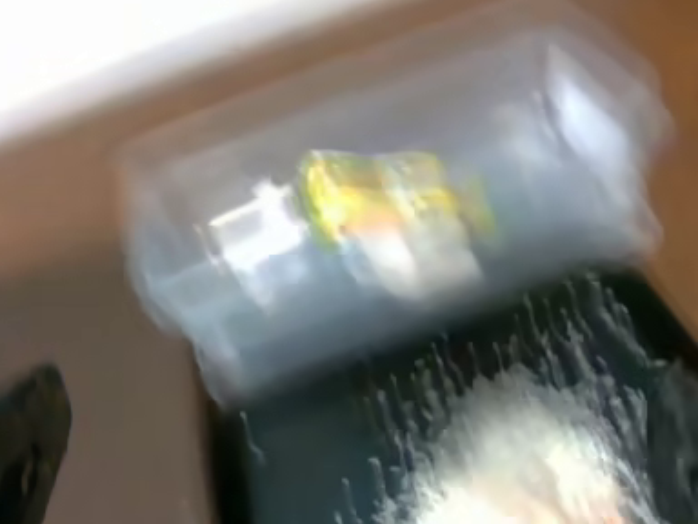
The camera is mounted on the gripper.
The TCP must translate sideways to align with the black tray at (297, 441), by 3.2 centimetres to the left.
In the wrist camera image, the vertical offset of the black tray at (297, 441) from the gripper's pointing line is 19.6 centimetres down.
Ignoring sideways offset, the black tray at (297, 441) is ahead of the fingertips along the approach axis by 18.0 centimetres.
